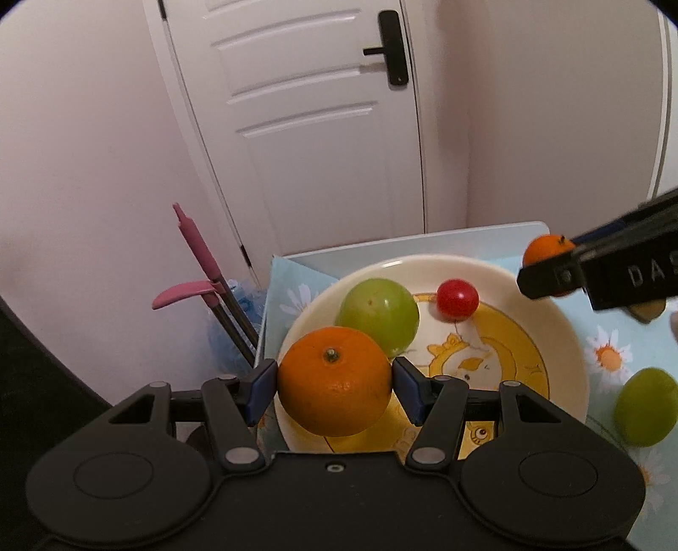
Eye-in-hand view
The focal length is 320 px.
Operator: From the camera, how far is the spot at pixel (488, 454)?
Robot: Approximately 57 millimeters.
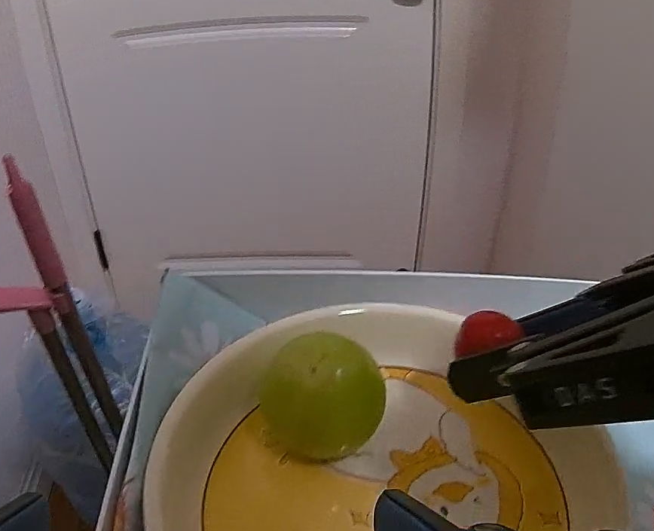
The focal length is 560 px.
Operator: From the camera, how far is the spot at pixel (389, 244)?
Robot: Approximately 1328 millimeters.
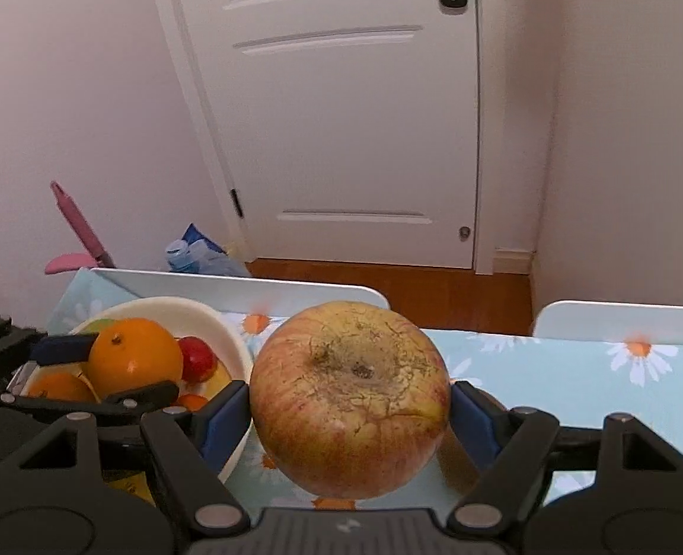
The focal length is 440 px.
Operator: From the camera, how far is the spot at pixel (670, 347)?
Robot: Approximately 255 millimeters.
